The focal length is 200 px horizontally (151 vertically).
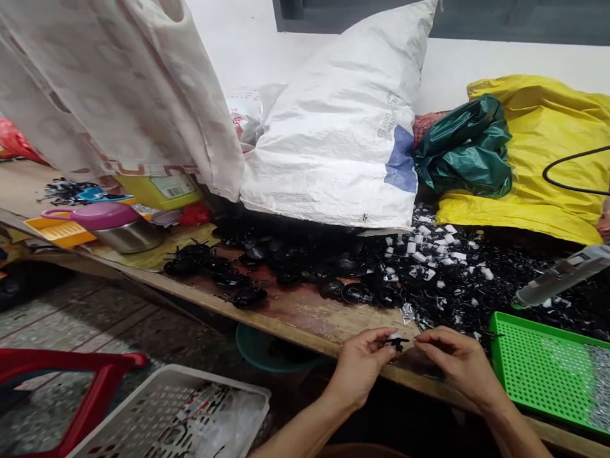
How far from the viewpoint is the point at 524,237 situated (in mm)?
318

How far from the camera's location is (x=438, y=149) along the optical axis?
415 mm

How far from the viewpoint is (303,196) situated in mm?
390

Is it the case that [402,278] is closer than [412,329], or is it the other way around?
[412,329]

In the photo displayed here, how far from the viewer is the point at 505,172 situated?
1.048 ft

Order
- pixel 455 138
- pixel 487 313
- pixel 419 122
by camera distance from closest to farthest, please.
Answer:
pixel 487 313, pixel 455 138, pixel 419 122

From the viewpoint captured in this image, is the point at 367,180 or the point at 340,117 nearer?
the point at 367,180

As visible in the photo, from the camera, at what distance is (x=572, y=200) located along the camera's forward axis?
12.03 inches

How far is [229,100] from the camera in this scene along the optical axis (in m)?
0.800

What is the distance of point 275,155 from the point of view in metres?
0.468

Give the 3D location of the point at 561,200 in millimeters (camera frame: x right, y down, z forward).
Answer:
(603, -92, 317)

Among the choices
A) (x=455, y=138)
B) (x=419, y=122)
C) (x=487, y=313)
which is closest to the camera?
(x=487, y=313)

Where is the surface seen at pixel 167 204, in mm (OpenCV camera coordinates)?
(-250, -66, 505)

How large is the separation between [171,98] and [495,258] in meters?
0.665

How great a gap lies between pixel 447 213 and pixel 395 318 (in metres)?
0.345

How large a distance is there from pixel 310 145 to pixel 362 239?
0.290 m

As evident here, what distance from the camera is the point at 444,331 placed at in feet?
0.717

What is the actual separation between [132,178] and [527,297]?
2.330 ft

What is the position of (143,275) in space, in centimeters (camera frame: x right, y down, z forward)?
(-28.3, 11.6, 50.5)

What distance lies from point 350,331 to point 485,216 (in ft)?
1.347

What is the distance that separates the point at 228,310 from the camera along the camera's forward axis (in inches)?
16.10

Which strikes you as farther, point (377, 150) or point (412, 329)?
point (377, 150)

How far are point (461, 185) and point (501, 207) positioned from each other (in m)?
0.132
